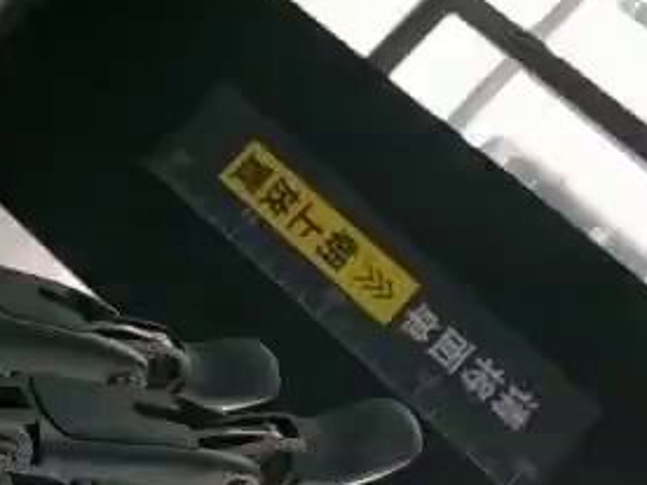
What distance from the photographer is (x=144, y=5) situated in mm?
460

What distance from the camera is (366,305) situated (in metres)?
0.410

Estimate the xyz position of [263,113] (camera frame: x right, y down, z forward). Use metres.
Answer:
(-0.025, -0.056, 0.439)

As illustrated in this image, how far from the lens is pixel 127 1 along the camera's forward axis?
0.461 m

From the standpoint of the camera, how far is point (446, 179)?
1.383ft

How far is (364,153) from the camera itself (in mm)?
429

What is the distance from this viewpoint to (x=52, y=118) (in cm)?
45.0

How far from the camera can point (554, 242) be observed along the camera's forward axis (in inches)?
16.07

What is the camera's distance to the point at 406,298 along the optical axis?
409 millimetres

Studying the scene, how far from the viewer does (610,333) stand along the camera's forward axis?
394mm

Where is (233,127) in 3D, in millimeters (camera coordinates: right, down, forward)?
(-38, -50, 439)
